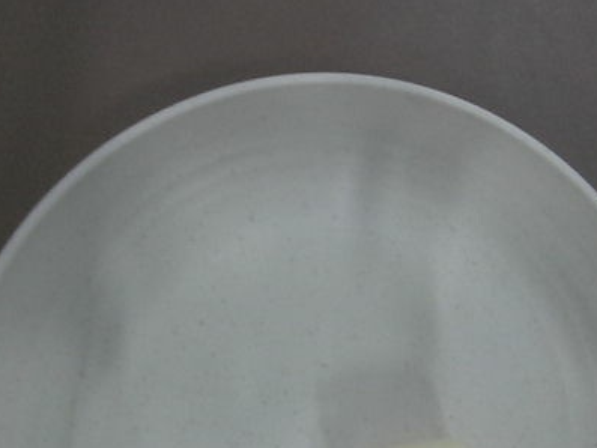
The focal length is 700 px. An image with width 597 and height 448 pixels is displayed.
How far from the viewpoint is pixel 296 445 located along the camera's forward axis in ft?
0.652

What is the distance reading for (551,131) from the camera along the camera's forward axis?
22.0 cm

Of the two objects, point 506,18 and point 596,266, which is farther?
point 506,18

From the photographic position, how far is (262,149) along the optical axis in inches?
7.71

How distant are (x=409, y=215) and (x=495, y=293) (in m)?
0.034

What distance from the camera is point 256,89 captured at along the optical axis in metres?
0.186

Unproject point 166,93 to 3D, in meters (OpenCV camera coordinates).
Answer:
(-0.040, -0.039, 0.211)

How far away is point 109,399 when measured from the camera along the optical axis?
196 mm

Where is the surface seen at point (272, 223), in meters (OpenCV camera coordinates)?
(-0.007, 0.000, 0.202)

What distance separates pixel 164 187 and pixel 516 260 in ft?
0.338

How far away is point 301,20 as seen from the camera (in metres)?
0.218

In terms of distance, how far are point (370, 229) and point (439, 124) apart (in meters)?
0.037

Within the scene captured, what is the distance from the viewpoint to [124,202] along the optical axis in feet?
0.621

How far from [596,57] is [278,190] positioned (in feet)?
0.380

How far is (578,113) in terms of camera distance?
221 mm

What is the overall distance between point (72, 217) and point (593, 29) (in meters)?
0.174

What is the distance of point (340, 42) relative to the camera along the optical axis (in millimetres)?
218

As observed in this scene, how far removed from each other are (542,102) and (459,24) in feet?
0.121

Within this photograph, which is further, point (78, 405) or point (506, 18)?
point (506, 18)

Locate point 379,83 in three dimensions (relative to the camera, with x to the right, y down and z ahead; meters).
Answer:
(0.022, -0.039, 0.189)
